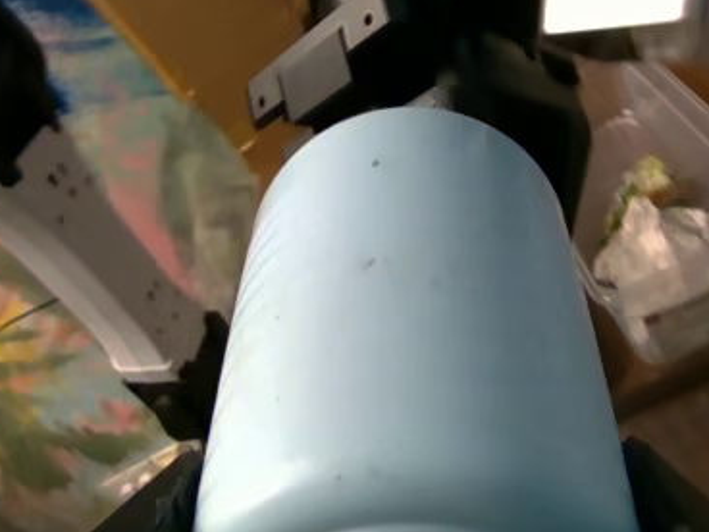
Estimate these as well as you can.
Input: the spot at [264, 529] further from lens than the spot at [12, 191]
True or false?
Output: False
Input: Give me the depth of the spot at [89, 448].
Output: 1.44 m
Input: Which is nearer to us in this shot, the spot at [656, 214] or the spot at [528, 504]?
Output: The spot at [528, 504]
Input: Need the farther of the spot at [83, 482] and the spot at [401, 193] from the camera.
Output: The spot at [83, 482]
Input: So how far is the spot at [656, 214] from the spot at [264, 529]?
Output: 0.43 m
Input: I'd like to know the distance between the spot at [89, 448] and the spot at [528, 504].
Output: 1.55 m
